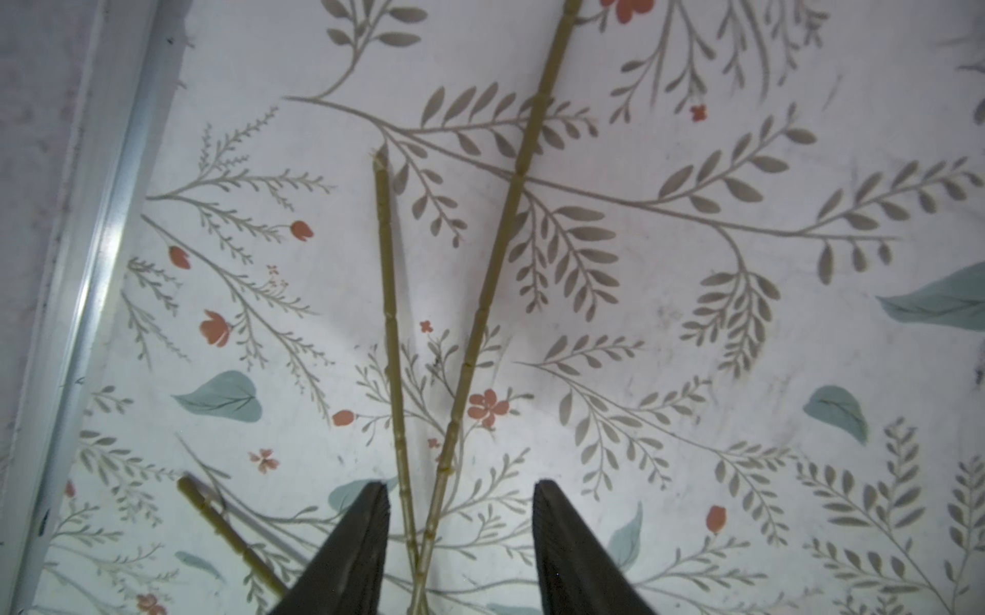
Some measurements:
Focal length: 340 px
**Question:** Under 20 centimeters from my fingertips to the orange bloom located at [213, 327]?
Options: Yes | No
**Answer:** Yes

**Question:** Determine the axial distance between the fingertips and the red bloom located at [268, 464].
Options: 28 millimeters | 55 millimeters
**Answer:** 28 millimeters

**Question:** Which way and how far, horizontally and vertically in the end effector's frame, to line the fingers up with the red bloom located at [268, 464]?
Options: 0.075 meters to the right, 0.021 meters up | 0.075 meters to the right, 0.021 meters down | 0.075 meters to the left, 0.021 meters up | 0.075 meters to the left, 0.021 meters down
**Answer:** 0.075 meters to the left, 0.021 meters down

